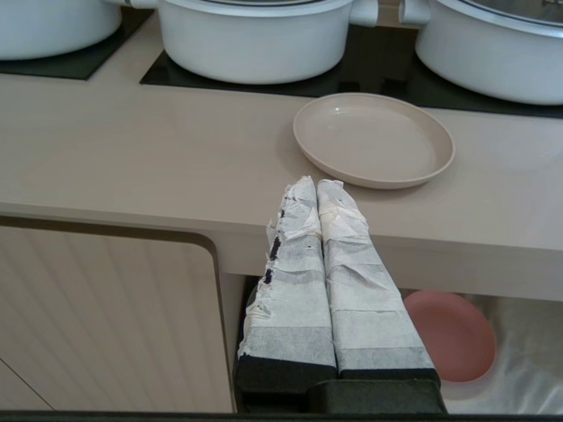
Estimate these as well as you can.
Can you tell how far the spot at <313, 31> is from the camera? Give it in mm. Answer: Approx. 546 millimeters
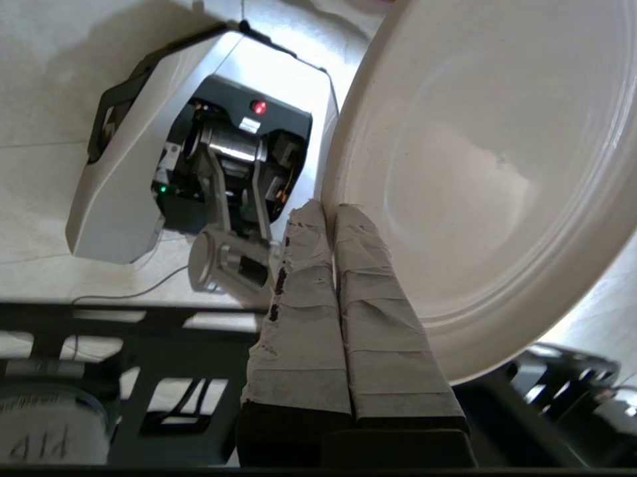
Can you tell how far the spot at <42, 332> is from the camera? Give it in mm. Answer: Approx. 246 millimeters
